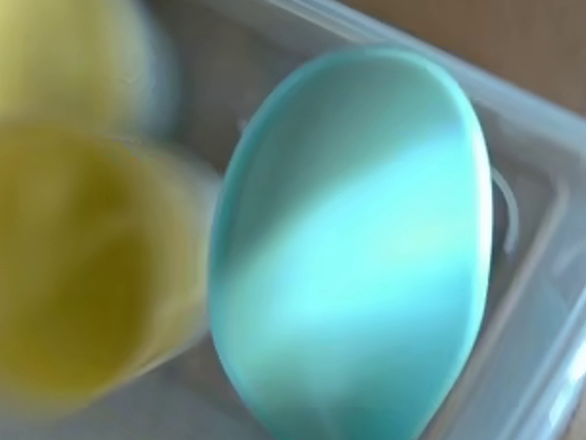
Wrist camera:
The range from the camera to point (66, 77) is 22.8 cm.
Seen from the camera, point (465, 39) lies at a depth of 24.4 cm.
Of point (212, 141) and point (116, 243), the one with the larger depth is point (212, 141).
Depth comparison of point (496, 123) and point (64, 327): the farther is point (496, 123).
